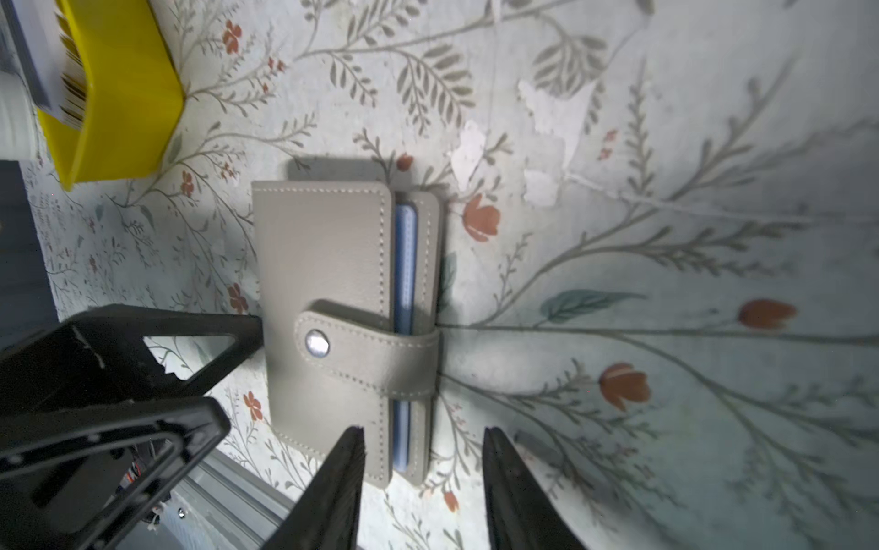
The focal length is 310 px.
To face the card holder located at (325,224) head-on, the arm should shift in its camera frame up.
To line the gripper up with the yellow tray located at (135,92), it should move 13.8cm to the left and 9.2cm up.
The side offset from the fingertips to the card holder located at (325,224) works out to 3.2cm to the left.
Counting only the direction the gripper points, the yellow tray located at (135,92) is ahead of the jaw tips by 10.9cm.
